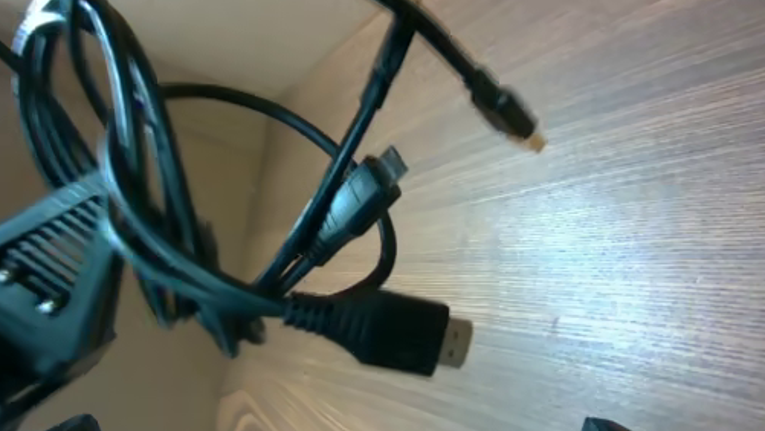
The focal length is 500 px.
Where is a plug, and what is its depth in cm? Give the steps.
Location: (399, 330)
Endpoints: (369, 364), (384, 291)
Apparent span = sqrt((384 - 369)**2 + (364 - 291)**2) = 75 px
Physical span ~ 2.1 cm
Depth = focal length * physical span / apparent span = 500 * 2.1 / 75 = 14.0 cm
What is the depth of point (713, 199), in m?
0.262
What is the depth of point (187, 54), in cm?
83.9
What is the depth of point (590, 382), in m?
0.304
